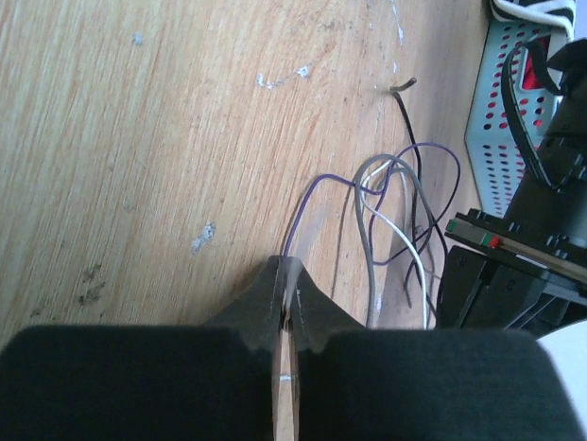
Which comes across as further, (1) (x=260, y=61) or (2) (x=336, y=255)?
(2) (x=336, y=255)

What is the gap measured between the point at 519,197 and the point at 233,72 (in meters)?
0.182

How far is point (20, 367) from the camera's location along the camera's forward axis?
0.031 metres

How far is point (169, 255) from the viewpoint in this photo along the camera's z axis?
0.116 meters

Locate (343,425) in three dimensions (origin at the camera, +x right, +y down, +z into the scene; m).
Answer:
(0.004, 0.017, 0.031)

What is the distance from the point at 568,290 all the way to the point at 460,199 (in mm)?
242

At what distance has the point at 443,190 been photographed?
36.3cm

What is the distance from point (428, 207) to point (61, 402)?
1.053 feet

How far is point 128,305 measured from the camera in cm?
10.6

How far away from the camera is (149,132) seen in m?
0.107

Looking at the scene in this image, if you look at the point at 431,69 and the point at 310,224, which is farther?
the point at 431,69

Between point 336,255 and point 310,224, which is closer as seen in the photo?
point 310,224

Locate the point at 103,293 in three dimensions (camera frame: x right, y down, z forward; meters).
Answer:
(-0.051, 0.020, 0.100)

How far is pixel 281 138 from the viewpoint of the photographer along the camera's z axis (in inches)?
6.10

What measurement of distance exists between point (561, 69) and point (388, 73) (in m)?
0.103

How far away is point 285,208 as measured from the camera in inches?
6.37

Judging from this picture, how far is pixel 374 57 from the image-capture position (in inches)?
8.54

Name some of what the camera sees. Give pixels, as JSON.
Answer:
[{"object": "purple wire", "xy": [300, 209]}, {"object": "basket", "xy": [502, 105]}]
